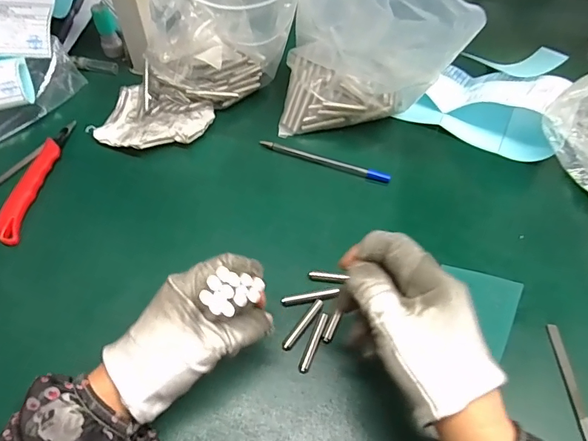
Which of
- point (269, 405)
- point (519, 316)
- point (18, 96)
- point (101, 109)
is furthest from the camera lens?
point (101, 109)

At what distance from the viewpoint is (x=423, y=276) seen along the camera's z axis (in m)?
0.237

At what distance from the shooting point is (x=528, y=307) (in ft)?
1.174

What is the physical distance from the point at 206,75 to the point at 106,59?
0.547 feet

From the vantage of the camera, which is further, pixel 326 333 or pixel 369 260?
pixel 326 333

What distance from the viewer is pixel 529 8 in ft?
2.486

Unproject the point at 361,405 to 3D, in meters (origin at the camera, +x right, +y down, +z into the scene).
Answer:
(0.049, 0.135, 0.309)

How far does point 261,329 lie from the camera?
0.921 ft

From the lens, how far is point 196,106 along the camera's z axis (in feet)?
1.560

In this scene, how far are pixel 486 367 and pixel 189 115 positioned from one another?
14.84 inches

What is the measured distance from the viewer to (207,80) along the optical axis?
18.91 inches

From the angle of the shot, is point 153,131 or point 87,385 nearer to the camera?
point 87,385

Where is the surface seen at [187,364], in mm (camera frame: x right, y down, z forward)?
(-64, 87, 257)

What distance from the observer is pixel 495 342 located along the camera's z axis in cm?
33.7

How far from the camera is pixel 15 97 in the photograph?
0.438m

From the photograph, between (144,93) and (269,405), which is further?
(144,93)

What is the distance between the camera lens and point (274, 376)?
0.321m

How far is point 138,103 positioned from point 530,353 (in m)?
0.464

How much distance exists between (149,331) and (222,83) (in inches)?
12.46

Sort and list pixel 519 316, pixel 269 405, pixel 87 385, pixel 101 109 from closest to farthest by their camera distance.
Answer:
pixel 87 385 < pixel 269 405 < pixel 519 316 < pixel 101 109

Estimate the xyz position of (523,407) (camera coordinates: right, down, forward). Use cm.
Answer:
(17.0, 13.8, 31.3)

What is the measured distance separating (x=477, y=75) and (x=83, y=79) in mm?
492

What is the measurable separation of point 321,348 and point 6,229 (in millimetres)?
299
